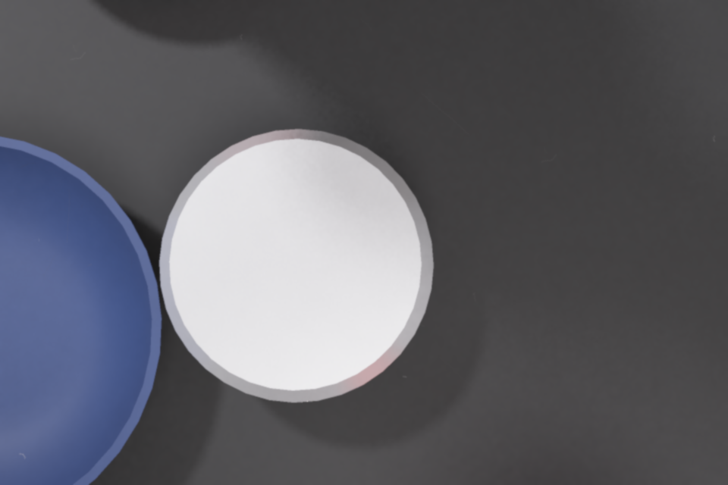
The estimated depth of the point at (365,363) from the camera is 26.3 cm.
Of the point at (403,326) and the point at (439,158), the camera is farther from the point at (439,158).
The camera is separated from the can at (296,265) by 26.6 cm.
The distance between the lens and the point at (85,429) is 28.5 cm.
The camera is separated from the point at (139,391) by 27.3 cm.
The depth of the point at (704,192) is 30.3 cm.
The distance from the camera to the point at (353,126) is 30.5 cm.
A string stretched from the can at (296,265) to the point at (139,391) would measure 6.4 cm.
